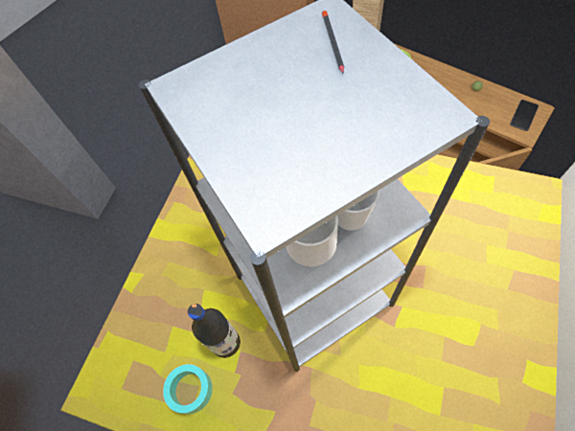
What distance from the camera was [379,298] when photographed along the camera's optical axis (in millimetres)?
1106

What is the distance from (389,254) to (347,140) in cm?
48.8

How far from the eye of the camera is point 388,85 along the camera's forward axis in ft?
1.682

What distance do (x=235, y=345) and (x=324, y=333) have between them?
224 mm

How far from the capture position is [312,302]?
0.874 meters

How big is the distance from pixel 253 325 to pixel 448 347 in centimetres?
49.0

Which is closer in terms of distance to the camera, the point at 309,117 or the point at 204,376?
the point at 309,117

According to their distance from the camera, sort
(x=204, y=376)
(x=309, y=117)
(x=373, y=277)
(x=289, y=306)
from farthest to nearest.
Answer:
(x=204, y=376) → (x=373, y=277) → (x=289, y=306) → (x=309, y=117)

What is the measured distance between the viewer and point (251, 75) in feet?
1.763

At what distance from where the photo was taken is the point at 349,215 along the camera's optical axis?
0.620 m

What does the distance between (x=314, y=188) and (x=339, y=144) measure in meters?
0.064

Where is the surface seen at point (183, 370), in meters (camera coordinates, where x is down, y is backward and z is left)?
(0.372, -1.025, 0.250)

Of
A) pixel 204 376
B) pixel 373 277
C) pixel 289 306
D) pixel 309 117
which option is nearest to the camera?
pixel 309 117

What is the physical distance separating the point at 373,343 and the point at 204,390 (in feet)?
1.394

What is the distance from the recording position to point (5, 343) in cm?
205.7

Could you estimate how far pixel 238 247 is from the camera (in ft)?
2.249

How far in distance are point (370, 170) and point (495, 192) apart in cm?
94.0

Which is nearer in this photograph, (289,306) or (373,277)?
(289,306)

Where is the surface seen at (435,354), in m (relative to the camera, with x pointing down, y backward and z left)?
(0.342, -1.045, -0.363)

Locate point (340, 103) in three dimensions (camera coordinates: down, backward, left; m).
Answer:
(-0.132, -0.505, -0.063)

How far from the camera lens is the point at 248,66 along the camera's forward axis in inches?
21.46

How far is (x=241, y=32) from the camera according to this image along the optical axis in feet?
8.808

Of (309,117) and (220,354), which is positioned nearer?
(309,117)
